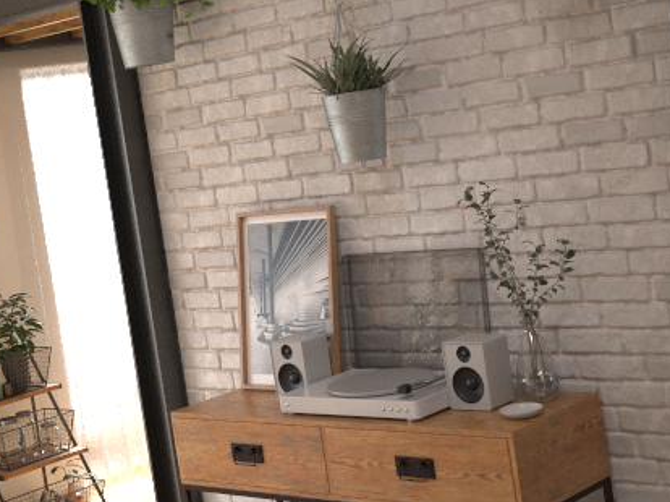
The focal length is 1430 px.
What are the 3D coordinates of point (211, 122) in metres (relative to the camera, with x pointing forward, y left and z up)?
(4.85, 0.42, 0.44)

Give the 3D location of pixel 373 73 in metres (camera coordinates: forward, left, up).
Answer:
(4.16, -0.11, 0.51)

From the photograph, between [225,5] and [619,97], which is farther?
[225,5]

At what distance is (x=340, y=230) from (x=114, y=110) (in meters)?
1.06

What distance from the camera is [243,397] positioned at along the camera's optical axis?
182 inches

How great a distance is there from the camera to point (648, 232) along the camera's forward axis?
3.90 meters

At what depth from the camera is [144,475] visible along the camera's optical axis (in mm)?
7489

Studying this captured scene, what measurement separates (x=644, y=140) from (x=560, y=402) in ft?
2.41

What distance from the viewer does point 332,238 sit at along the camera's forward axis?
177 inches

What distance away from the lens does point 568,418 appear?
12.9ft

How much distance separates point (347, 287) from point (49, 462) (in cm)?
256

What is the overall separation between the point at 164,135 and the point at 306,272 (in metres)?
0.81

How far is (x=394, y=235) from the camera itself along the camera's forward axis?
14.5ft

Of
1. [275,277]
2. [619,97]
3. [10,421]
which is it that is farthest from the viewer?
[10,421]

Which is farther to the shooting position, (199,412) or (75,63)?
(75,63)

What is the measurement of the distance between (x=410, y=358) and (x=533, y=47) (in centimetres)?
103

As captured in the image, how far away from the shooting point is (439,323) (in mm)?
4347

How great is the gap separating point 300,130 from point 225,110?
329 mm

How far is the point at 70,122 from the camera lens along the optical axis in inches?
288

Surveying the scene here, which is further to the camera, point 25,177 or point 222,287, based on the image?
point 25,177

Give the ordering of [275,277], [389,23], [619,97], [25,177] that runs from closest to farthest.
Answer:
[619,97], [389,23], [275,277], [25,177]

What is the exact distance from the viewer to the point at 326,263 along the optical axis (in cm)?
454

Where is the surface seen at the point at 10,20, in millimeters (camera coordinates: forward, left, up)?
(5325, 1229, 876)
